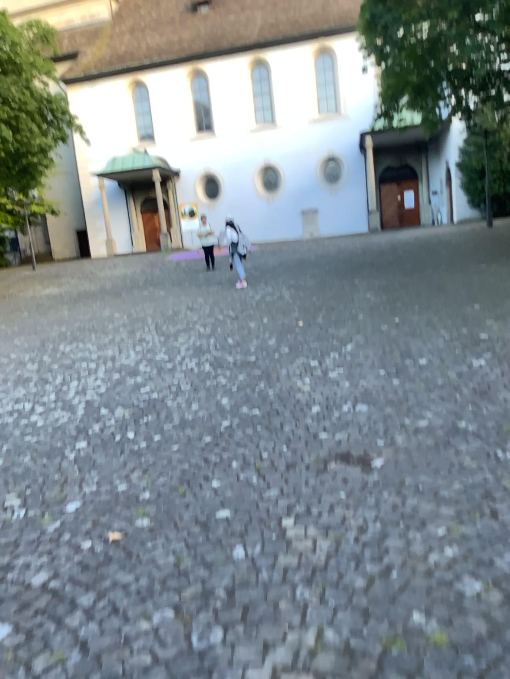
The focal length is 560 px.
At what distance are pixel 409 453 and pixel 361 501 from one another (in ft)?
2.27

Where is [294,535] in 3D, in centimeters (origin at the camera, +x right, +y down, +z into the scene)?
(19, 95, 262)

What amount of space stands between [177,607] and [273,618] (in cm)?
38

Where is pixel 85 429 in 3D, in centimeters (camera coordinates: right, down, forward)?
(-141, 82, 468)

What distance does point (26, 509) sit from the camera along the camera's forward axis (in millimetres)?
3268

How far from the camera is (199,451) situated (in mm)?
3898

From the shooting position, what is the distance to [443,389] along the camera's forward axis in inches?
178

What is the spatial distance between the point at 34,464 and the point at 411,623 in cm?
301

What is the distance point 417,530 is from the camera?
100 inches

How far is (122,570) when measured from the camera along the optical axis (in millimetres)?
2465

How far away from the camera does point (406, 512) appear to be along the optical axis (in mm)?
2730

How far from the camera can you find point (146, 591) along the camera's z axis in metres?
2.29

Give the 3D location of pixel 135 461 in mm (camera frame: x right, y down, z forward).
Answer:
(-809, 886, 3834)

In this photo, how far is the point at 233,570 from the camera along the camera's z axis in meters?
2.38

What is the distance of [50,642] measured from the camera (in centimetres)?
204

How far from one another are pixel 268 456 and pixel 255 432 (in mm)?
486
